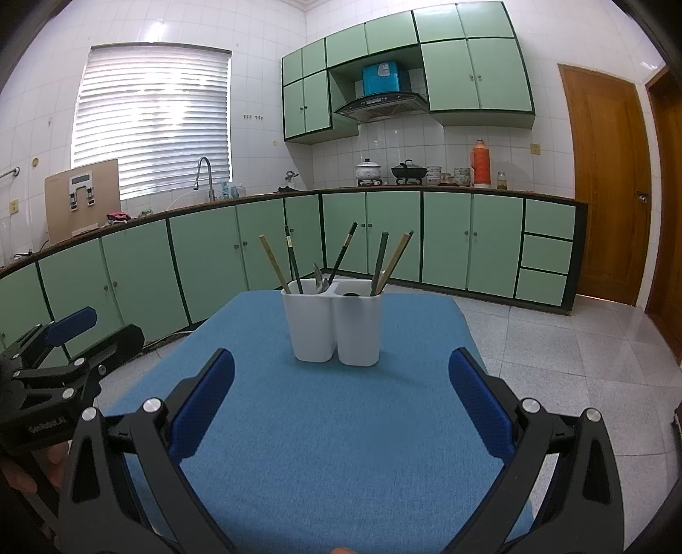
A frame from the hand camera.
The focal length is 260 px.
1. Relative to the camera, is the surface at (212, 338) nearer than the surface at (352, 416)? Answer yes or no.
No.
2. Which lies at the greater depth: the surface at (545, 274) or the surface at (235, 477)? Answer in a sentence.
As for the surface at (545, 274) and the surface at (235, 477), the farther away is the surface at (545, 274).
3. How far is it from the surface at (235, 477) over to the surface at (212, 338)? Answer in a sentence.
The surface at (235, 477) and the surface at (212, 338) sit about 0.33 m from each other.
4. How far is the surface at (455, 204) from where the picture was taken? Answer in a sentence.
The distance between the lens and the surface at (455, 204) is 1.59 m.
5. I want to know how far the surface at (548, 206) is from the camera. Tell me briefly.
The surface at (548, 206) sits 1.20 m from the camera.
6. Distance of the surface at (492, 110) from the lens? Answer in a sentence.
The z-distance from the camera to the surface at (492, 110) is 1.27 m.
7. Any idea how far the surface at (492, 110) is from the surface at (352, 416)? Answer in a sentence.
The straight-line distance between the surface at (492, 110) and the surface at (352, 416) is 1.91 m.
